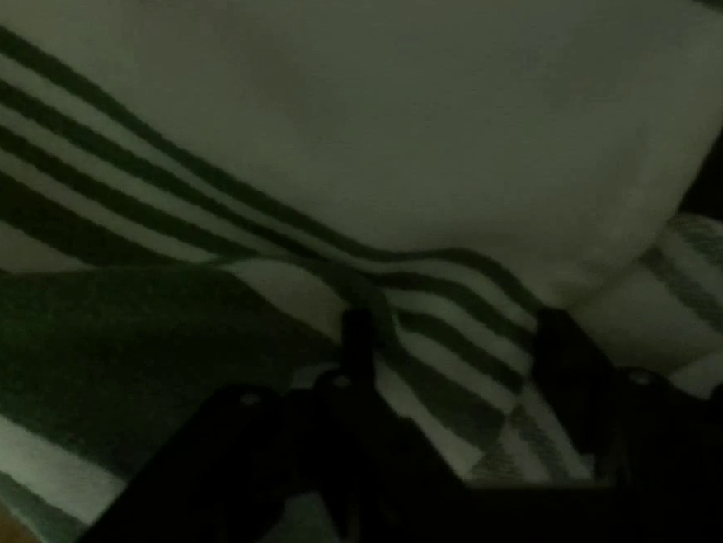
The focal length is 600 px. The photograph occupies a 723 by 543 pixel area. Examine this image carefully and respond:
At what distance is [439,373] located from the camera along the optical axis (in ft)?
0.511

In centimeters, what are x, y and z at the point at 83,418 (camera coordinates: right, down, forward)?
(-6.6, 3.5, 14.2)

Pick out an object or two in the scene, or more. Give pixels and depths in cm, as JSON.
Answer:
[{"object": "towel", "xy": [411, 118], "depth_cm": 14.8}]

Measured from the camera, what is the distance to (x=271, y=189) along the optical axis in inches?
6.07

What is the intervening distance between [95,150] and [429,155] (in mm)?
84

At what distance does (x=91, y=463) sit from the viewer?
14.2 cm

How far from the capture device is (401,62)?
0.471ft

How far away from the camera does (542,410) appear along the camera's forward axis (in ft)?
0.509

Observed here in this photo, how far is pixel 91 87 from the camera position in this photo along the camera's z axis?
147 mm

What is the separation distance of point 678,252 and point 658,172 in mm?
20

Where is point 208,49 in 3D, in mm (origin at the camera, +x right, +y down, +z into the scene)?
(-37, -53, 143)

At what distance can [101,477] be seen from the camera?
14.3 centimetres

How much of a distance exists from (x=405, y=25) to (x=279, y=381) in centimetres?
9.2

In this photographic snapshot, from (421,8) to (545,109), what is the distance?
37mm

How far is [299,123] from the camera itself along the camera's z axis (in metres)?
0.149
